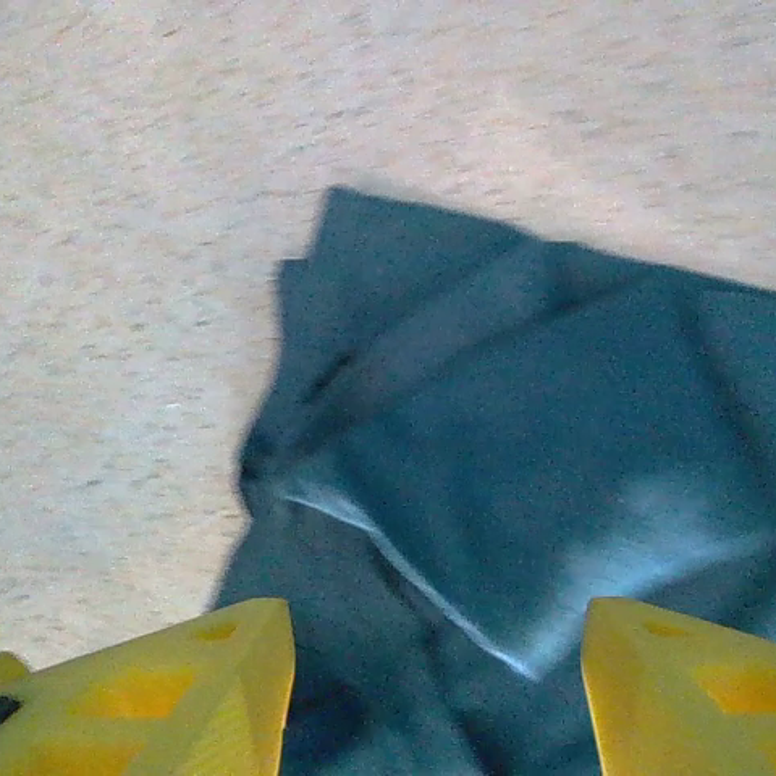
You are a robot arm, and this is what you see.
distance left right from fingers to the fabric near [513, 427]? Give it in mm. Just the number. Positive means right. +24
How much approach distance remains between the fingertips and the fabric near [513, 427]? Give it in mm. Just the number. 99
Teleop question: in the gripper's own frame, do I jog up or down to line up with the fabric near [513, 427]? down
